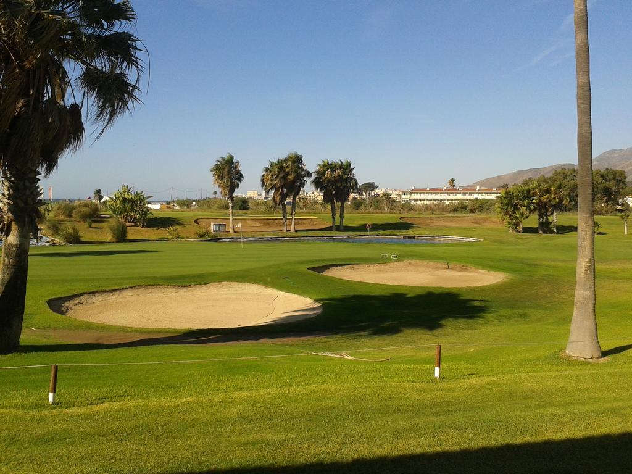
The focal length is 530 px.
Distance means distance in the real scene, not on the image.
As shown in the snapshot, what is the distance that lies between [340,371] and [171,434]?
16.3 feet

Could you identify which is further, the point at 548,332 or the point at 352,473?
the point at 548,332

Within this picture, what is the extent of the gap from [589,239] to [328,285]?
50.5 feet

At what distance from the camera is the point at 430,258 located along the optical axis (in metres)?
37.8

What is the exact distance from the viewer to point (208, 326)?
20688mm

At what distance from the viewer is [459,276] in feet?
108

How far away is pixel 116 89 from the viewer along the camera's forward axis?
14.4 m

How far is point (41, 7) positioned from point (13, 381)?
860 cm

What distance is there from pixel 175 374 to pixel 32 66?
8174 millimetres

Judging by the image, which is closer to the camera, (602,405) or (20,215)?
(602,405)

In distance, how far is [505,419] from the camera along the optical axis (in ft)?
27.1

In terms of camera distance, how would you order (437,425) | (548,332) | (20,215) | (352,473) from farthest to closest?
(548,332)
(20,215)
(437,425)
(352,473)

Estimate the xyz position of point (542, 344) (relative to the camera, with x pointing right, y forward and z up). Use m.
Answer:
(6.56, 15.44, -3.11)

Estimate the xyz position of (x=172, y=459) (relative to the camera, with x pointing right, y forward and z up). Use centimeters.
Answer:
(-180, 666, -279)

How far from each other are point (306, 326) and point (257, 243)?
3587 cm

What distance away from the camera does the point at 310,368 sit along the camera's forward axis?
39.3 ft

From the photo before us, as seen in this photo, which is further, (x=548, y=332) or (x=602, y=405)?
(x=548, y=332)

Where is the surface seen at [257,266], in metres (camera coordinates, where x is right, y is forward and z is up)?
(-3.50, 31.91, -1.79)

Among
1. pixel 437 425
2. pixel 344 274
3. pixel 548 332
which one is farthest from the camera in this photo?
pixel 344 274

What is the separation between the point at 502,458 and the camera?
6766mm

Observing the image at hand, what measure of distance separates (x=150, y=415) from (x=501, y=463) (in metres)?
5.19

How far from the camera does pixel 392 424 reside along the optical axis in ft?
26.3

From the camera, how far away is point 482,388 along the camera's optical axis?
398 inches
